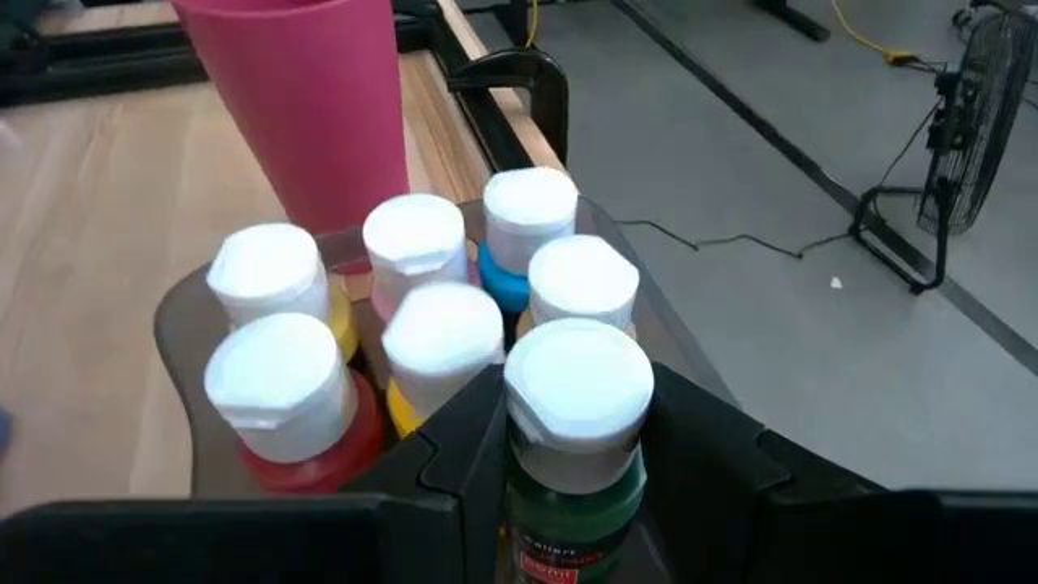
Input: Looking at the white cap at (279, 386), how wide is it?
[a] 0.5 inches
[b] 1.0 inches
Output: b
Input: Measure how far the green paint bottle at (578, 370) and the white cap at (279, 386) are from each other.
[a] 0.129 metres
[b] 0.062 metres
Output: b
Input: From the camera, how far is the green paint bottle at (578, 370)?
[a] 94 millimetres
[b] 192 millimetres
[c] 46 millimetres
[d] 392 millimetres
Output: a
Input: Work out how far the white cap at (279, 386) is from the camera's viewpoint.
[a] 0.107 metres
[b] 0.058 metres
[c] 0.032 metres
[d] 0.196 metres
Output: a
